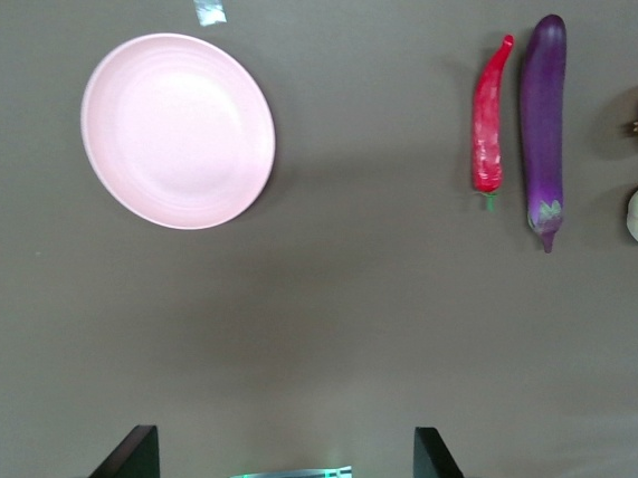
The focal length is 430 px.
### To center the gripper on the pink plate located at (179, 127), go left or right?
left

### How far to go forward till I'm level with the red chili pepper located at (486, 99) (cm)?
30.7 centimetres

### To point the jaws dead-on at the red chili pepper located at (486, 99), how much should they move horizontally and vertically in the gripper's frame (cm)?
right: 18.9 centimetres, up: 21.8 centimetres

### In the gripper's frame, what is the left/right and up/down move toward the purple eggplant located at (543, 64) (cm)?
right: 23.4 centimetres, up: 24.4 centimetres

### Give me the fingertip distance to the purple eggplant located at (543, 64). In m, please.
0.439 metres

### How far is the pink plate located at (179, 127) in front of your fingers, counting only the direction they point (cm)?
31.8 centimetres

